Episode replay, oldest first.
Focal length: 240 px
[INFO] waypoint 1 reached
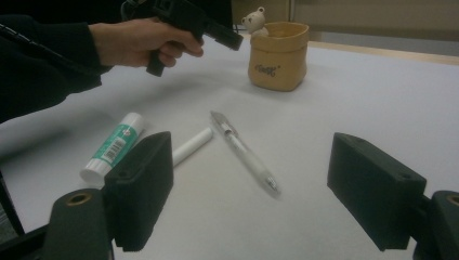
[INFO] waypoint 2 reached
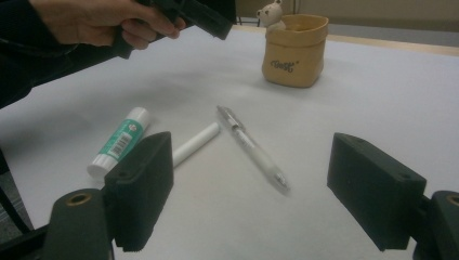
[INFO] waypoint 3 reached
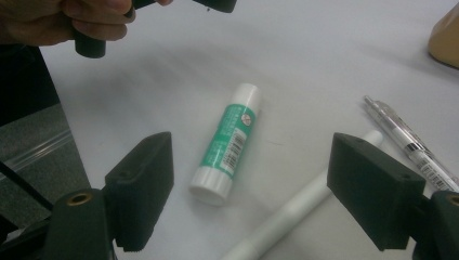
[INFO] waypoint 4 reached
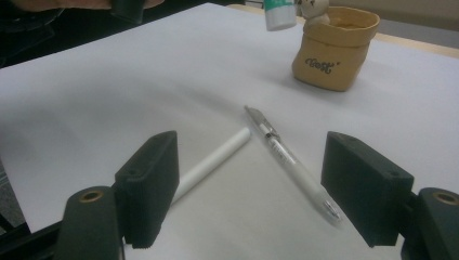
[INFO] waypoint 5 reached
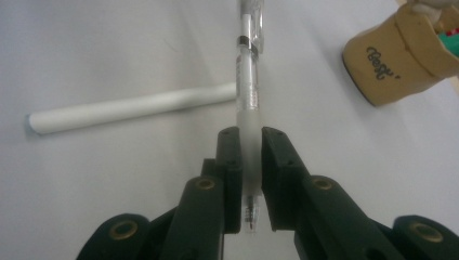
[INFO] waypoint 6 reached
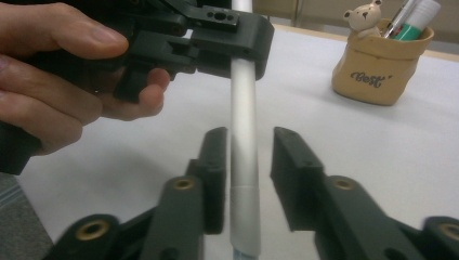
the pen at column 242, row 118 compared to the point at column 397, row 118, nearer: The pen at column 242, row 118
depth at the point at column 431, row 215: 17 cm
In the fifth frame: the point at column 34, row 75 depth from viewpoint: 14 cm
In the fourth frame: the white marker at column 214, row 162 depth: 20 cm
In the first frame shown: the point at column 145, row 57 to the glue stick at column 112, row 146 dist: 15 cm
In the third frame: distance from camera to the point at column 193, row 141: 19 cm
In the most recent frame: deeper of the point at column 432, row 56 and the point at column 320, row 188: The point at column 432, row 56
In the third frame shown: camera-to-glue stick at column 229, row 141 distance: 16 cm
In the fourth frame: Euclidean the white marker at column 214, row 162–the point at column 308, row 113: 13 cm
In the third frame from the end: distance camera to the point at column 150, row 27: 48 cm
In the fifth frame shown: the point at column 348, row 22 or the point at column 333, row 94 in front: The point at column 333, row 94
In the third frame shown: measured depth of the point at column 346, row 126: 18 cm
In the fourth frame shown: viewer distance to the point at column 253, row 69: 34 cm
